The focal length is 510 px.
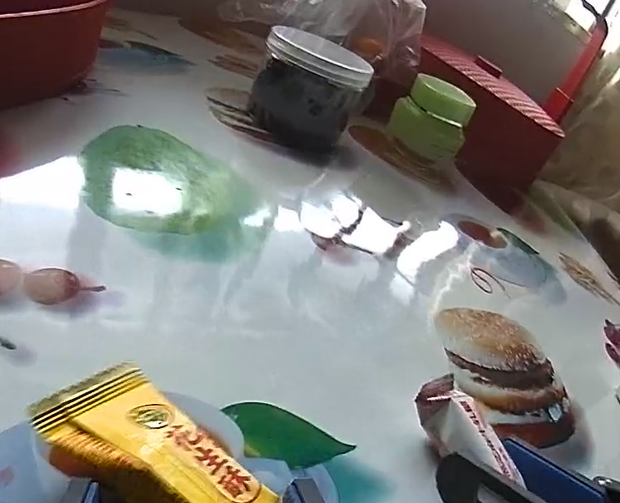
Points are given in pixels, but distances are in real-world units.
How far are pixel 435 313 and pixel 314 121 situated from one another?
14.9 cm

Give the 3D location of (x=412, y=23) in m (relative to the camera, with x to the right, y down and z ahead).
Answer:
(0.100, -0.206, 0.424)

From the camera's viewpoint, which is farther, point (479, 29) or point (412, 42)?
point (479, 29)

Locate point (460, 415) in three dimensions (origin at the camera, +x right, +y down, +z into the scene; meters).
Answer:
(0.056, 0.055, 0.171)

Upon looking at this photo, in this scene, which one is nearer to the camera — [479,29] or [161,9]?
[161,9]

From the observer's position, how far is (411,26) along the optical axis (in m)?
0.42

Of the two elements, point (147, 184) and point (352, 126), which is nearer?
point (147, 184)

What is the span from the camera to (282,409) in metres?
0.16

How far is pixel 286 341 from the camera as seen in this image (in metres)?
0.19

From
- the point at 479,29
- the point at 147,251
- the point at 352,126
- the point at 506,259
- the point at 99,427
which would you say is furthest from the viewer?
the point at 479,29

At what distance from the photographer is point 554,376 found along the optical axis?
262 mm

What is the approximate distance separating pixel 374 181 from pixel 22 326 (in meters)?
0.24

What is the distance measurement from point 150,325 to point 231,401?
0.125 feet

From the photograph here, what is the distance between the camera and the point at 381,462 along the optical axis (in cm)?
16.4

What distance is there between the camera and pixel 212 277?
0.20 m

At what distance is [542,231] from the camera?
435 mm

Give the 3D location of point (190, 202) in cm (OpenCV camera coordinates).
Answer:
(-5.3, -2.3, 22.6)

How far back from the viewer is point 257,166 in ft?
0.91

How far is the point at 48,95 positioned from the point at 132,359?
0.18m

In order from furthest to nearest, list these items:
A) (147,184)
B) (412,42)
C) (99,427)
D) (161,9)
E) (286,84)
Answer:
(161,9) > (412,42) > (286,84) > (147,184) > (99,427)

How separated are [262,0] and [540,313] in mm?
316

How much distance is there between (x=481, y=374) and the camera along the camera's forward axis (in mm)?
227

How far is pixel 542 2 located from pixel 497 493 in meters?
0.76
